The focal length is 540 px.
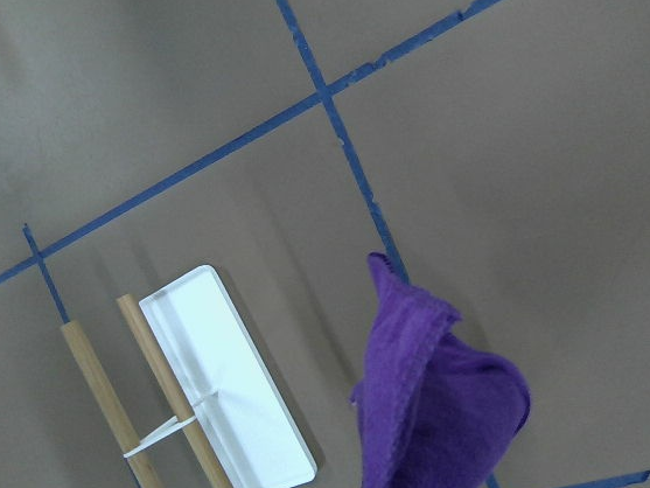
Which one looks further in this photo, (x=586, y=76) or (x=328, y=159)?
(x=328, y=159)

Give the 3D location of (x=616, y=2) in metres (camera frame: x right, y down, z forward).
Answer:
(0.210, -0.173, 0.389)

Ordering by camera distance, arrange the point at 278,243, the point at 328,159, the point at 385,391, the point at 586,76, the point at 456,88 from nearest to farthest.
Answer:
1. the point at 385,391
2. the point at 586,76
3. the point at 456,88
4. the point at 328,159
5. the point at 278,243

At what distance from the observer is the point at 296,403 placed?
0.541 m

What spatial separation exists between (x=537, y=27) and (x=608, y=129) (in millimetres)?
93

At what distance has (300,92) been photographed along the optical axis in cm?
48.7

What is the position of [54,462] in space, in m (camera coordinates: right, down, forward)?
(-0.350, 0.283, 0.691)

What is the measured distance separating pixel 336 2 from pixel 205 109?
0.521ft

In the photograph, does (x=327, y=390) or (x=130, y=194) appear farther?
(x=130, y=194)

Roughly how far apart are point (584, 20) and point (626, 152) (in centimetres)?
10.2

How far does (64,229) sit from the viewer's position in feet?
2.027

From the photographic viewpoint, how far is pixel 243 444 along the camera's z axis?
0.571 m

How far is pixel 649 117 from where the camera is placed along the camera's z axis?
1.288 ft

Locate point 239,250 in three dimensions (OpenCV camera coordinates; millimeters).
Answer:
(-85, 6, 537)

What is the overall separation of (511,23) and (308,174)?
20.6 centimetres

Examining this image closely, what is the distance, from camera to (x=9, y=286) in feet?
2.188

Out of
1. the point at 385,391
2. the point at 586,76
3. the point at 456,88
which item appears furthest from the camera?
the point at 456,88

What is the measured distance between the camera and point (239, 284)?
0.544 m

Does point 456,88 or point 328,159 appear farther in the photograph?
point 328,159

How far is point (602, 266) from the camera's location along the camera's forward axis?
0.419 meters

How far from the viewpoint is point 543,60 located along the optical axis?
41.2 cm

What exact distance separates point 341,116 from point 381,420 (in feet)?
1.112

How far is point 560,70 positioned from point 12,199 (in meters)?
0.601
